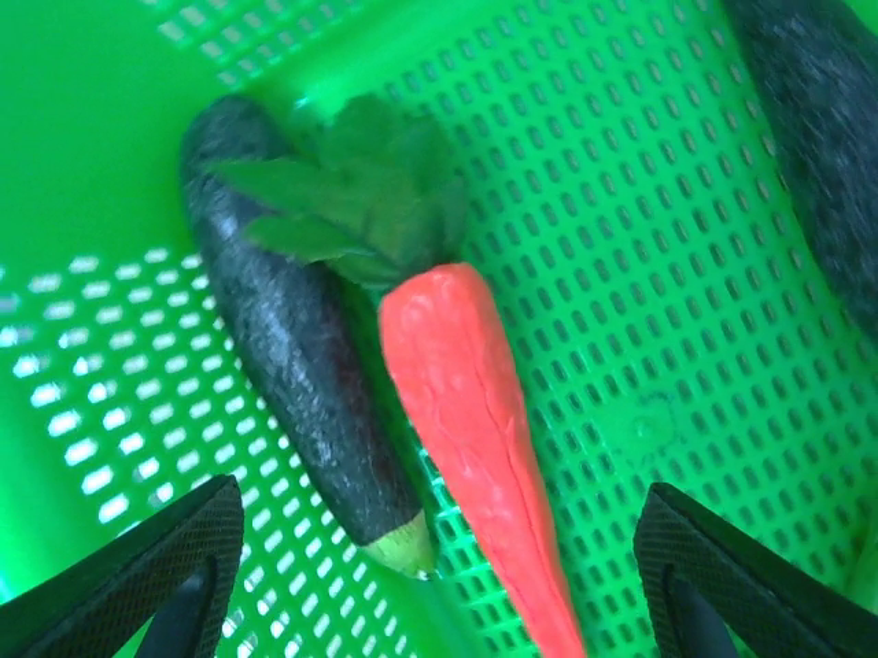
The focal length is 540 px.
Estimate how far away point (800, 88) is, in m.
0.136
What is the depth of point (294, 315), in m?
0.154
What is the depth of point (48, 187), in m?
0.132
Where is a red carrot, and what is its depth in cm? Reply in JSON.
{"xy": [376, 211], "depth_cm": 13.3}
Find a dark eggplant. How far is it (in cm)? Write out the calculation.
Pixel: (279, 307)
Endpoints: (208, 109), (374, 557)
Span in pixels = sqrt((374 - 208)**2 + (557 - 109)**2) = 478 px
True span ~ 14.5 cm
Depth = focal length * true span / span in pixels = 540 * 14.5 / 478 = 16.4 cm
